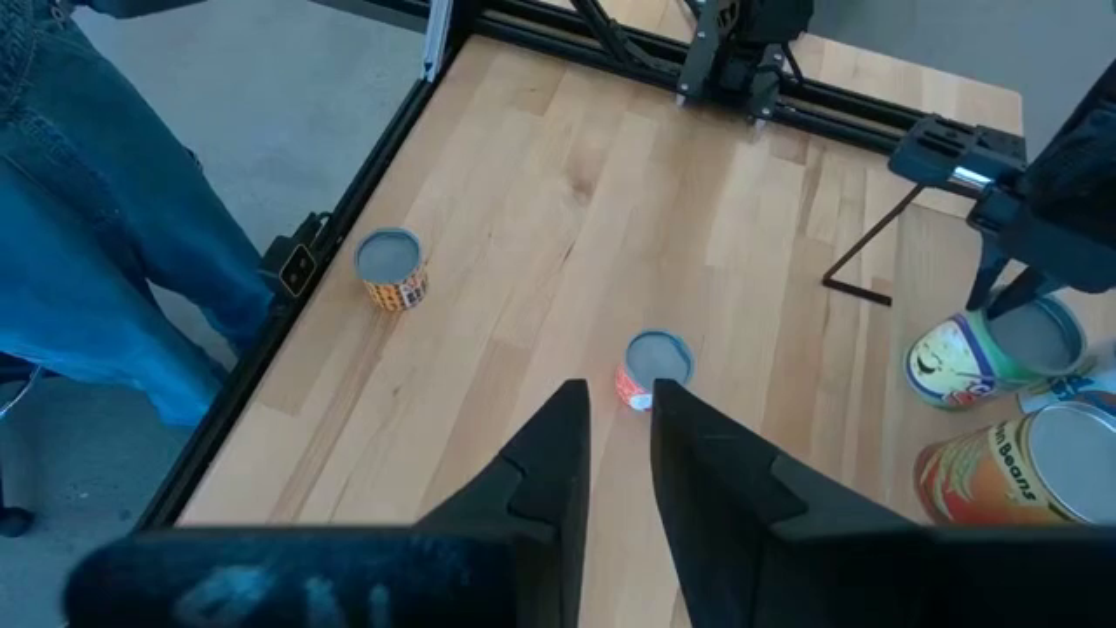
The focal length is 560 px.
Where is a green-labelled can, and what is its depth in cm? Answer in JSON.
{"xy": [979, 356], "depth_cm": 35.5}
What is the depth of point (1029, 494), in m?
0.302
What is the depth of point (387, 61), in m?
1.942
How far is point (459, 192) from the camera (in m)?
0.653
